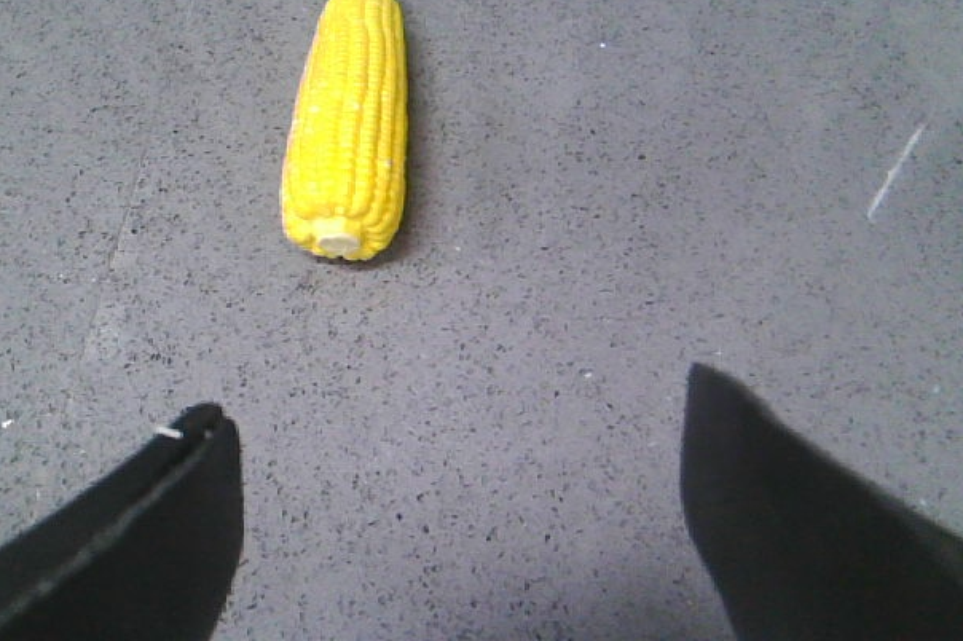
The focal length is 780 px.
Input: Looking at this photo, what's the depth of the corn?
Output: 31.4 centimetres.
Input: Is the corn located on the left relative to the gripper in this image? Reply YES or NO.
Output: YES.
